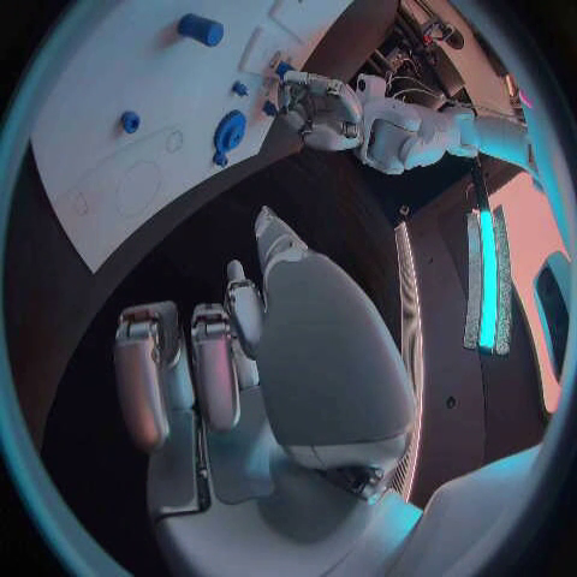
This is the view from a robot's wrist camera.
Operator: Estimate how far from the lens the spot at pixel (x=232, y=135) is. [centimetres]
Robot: around 20.4 cm
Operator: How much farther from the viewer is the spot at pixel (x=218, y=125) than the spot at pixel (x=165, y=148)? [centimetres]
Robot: around 5.0 cm
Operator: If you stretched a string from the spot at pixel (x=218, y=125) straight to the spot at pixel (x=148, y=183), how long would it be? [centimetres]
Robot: around 12.1 cm
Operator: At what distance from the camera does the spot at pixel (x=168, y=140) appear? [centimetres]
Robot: around 13.0 cm
